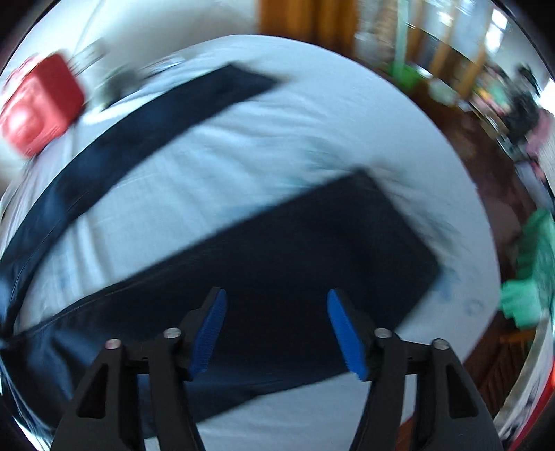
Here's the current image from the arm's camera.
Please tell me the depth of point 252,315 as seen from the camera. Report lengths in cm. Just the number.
14.1
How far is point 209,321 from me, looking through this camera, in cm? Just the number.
8.3
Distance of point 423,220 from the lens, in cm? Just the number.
16.8
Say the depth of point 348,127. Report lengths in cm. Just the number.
21.1
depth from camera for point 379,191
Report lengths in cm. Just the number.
17.9
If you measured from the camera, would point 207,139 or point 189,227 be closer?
point 189,227
